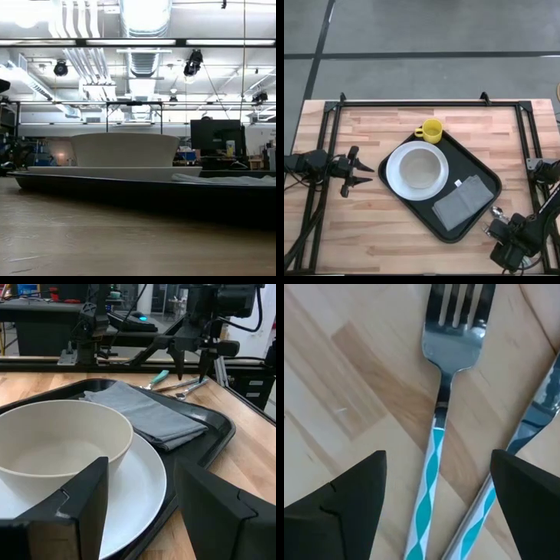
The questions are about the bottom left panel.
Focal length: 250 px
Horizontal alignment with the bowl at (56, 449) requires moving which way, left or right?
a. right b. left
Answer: b
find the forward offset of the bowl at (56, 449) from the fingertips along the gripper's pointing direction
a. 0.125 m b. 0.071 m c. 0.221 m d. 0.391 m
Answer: c
